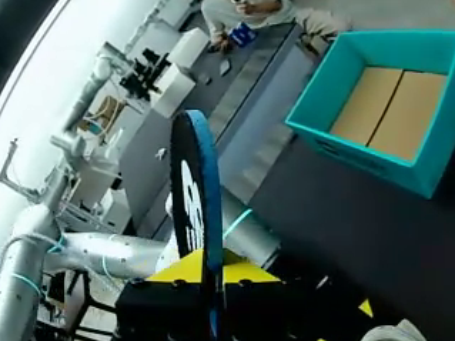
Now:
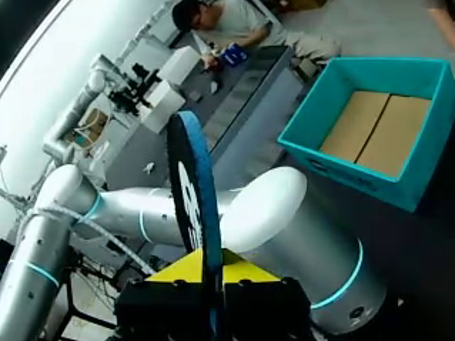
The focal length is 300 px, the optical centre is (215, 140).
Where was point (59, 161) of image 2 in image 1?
[68, 153]
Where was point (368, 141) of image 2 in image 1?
[381, 122]
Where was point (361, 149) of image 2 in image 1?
[373, 130]
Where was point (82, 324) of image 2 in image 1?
[100, 313]
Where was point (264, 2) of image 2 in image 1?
out of view
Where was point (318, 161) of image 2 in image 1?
[329, 144]
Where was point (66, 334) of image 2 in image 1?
[85, 324]
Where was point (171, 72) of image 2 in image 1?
[180, 55]
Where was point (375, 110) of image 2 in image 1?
[388, 88]
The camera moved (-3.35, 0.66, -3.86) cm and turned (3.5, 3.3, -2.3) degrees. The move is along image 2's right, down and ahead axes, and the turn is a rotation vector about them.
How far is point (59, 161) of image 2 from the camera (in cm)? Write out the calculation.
Match in image 1: (68, 153)
Lens distortion: too large to triangulate
Estimated depth ≈ 134.6 cm
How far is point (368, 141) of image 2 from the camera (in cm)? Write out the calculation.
Match in image 1: (381, 122)
Lens distortion: too large to triangulate
Estimated depth ≈ 70.0 cm
